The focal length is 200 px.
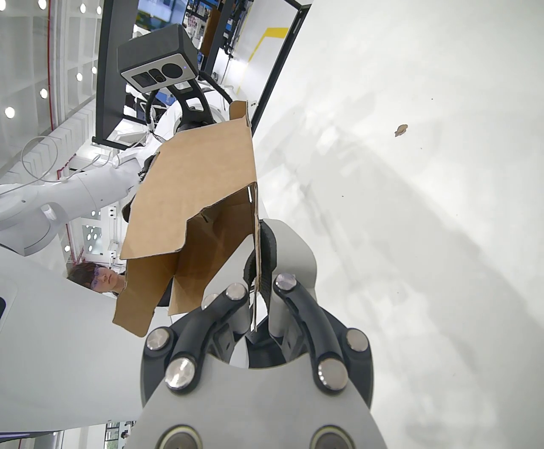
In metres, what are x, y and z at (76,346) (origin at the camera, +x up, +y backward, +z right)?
(-0.183, -0.288, -0.280)

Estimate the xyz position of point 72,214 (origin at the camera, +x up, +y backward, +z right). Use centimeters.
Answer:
(1.7, -43.3, -42.1)

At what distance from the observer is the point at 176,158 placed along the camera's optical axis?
0.142 meters

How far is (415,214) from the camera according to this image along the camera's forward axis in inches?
7.39

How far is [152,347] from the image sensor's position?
0.063 m

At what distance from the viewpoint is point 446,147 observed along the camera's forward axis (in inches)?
6.80

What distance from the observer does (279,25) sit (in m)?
2.041

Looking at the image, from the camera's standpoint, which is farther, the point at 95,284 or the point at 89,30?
the point at 89,30

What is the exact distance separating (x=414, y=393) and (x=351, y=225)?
0.542ft

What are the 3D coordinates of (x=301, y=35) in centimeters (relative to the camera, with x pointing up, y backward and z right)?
(40.8, -42.9, 7.9)

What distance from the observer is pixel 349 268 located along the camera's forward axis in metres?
0.240

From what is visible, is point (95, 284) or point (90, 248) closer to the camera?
point (95, 284)

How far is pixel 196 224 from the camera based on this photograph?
18.4cm

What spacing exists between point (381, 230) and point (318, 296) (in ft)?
0.398

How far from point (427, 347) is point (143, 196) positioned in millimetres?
238

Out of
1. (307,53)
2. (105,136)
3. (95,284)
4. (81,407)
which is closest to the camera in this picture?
(81,407)

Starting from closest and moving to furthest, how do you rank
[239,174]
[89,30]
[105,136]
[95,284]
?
[239,174] → [105,136] → [95,284] → [89,30]

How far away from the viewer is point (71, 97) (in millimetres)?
3863

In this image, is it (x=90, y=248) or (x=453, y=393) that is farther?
(x=90, y=248)

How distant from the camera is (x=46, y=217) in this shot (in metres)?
0.399

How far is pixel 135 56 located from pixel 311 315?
0.771ft

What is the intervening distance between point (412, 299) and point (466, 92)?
0.188 meters

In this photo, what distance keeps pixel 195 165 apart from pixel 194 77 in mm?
122
